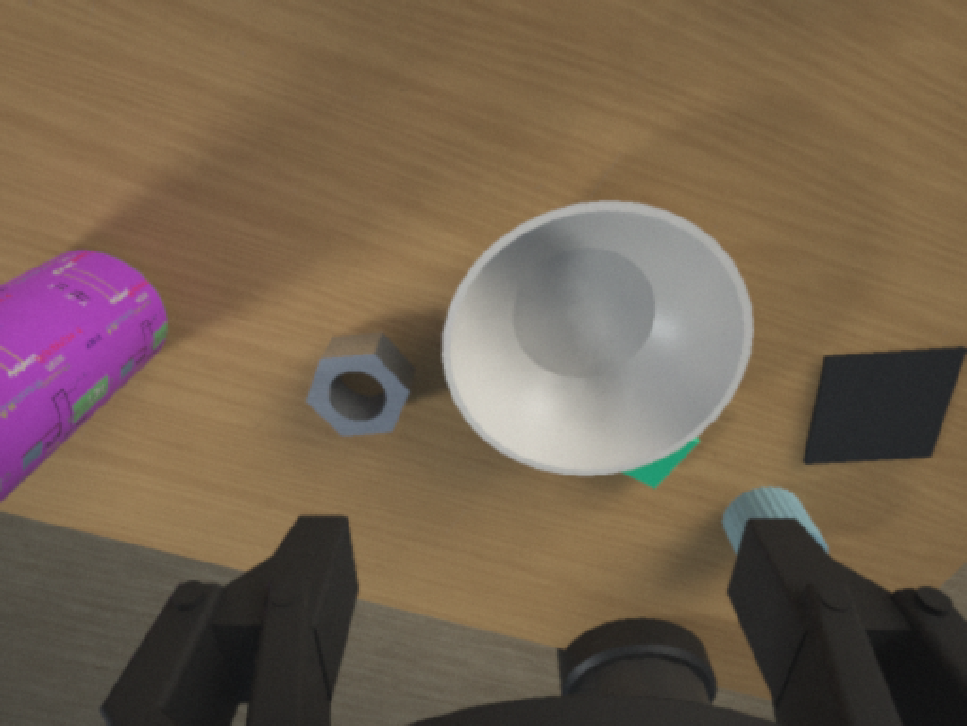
Lining the jaws up with point (554, 29) requires a translation of 1.0 centimeters to the right and 8.8 centimeters up.
The lateral offset of the bowl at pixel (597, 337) from the gripper fingertips is 3.5 centimeters to the right.
Centering the tool tip on the nut calls for a sideways translation of 7.2 centimeters to the left.
The tile at pixel (881, 405) is positioned to the gripper's right.
Depth-wise, along the approach, the tile at pixel (881, 405) lies in front of the fingers by 14.5 centimeters.
Taken left-right from the claw, point (881, 494) is located 18.3 centimeters to the right.
